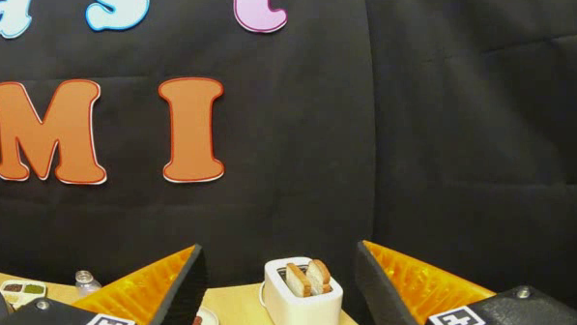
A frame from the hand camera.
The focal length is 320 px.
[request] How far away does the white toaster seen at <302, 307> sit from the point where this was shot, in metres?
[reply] The camera is separated from the white toaster seen at <302, 307> by 0.513 m.
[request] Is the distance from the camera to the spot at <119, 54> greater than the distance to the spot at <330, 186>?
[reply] nope
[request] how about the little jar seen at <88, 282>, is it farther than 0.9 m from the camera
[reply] nope
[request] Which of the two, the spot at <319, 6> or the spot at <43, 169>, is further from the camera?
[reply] Between the spot at <43, 169> and the spot at <319, 6>, the one that lies farther from the camera is the spot at <319, 6>.
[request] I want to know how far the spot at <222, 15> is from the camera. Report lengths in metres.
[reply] The range from the camera to the spot at <222, 15> is 0.728 m.
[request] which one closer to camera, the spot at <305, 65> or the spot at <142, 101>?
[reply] When the spot at <305, 65> and the spot at <142, 101> are compared by distance to the camera, the closer is the spot at <142, 101>.
